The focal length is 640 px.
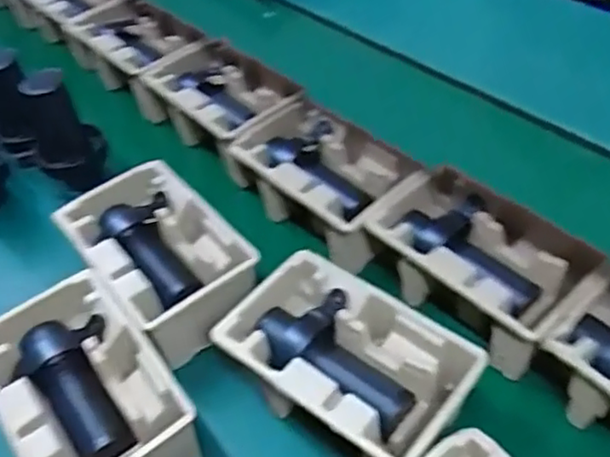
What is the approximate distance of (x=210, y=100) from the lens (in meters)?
0.898

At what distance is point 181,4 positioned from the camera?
143.6 cm

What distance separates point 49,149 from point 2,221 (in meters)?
0.128

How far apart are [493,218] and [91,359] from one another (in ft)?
1.472

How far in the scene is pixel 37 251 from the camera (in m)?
0.900

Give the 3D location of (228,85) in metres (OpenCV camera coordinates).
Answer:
(-0.113, -0.212, 0.952)

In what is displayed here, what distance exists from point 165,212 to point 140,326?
0.528ft

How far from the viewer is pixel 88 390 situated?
632 millimetres

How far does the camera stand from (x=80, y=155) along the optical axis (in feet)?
2.957

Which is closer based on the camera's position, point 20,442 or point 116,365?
point 20,442

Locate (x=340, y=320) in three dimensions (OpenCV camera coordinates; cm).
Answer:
(3.5, 9.0, 62.7)

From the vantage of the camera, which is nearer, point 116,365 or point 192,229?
point 116,365

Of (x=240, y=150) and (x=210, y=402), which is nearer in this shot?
(x=210, y=402)

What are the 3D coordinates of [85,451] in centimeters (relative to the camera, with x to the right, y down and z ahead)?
(-20.0, 20.3, 58.2)

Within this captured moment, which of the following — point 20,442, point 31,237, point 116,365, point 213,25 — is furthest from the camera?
point 213,25

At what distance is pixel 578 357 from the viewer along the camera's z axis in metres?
0.587

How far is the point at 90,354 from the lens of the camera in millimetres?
623

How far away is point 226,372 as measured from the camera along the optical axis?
700 millimetres

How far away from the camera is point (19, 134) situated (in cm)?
89.5

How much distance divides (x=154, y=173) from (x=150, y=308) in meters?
0.201

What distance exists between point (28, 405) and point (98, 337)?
0.298 feet

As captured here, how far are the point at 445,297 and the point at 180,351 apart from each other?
1.014ft

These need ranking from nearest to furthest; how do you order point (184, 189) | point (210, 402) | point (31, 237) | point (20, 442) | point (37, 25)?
point (20, 442)
point (210, 402)
point (184, 189)
point (31, 237)
point (37, 25)
